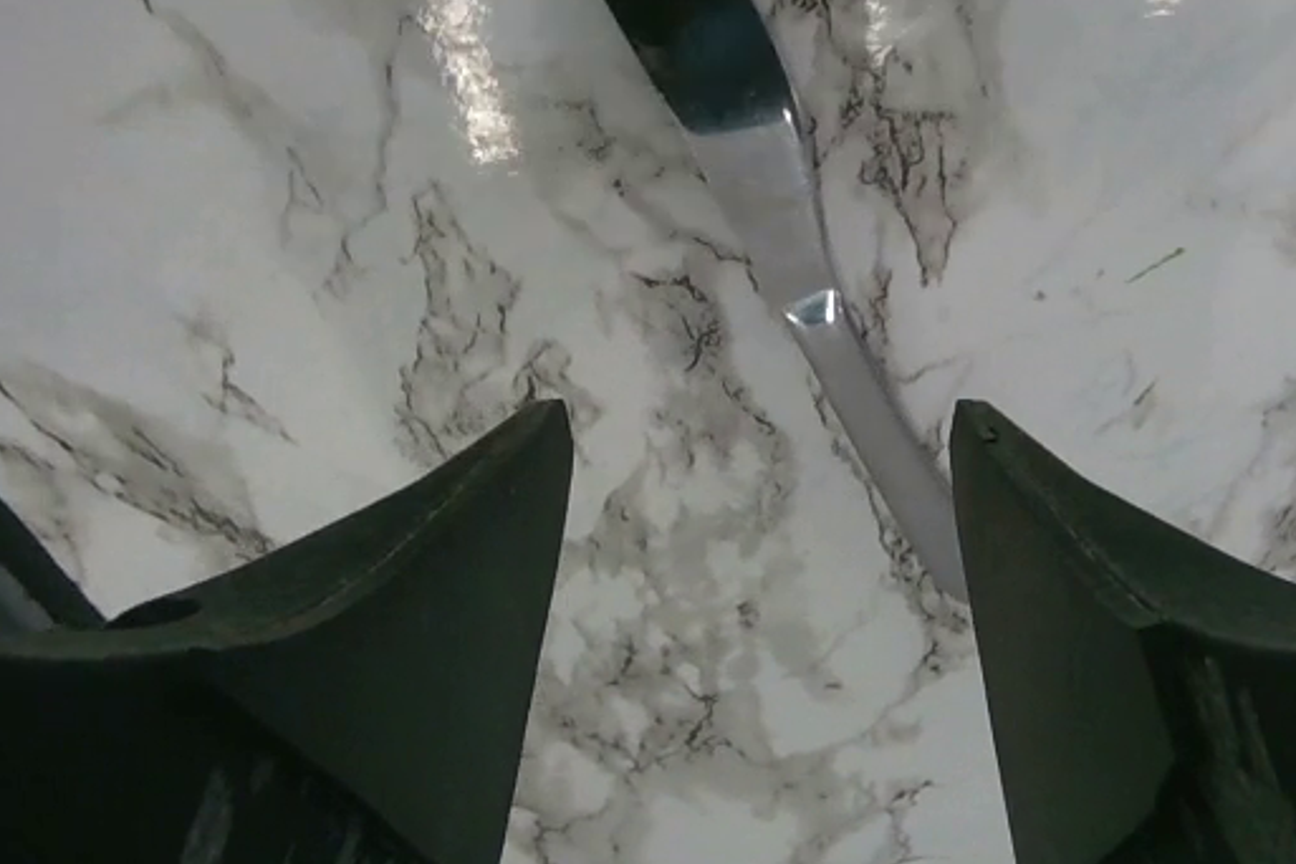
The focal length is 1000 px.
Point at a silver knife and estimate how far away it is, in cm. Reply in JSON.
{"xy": [693, 24], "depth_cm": 16.9}
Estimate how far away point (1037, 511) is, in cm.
9.7
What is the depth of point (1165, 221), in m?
0.203
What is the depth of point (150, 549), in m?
0.229
